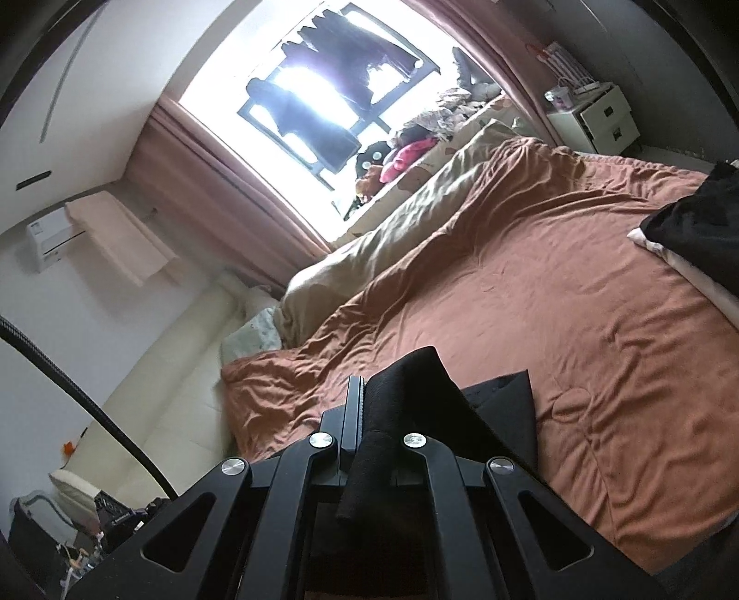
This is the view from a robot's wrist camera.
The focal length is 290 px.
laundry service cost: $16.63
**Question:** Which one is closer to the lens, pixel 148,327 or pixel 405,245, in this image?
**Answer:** Pixel 405,245.

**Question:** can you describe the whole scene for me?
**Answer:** it's a bedroom seen at a steep tilt, with a big bed covered in rust-coloured fabric and a black gripper holding dark cloth in front. a bright window with dark clothes hanging in it is at the top, with pink curtains on both sides. there's a small white cabinet on the right and a white air conditioner on the left wall.

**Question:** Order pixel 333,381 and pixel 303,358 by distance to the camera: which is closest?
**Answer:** Pixel 333,381.

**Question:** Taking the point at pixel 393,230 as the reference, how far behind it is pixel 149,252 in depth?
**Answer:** Approx. 25.8 centimeters.

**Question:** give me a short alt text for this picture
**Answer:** a tilted view of a bedroom with a large rust-coloured bed, seen past a black gripper.

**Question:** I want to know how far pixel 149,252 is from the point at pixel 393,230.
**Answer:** Approx. 148.3 centimeters.

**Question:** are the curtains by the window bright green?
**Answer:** no, they're dusty pink

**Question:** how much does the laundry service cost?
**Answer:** the laundry service costs $16.63.

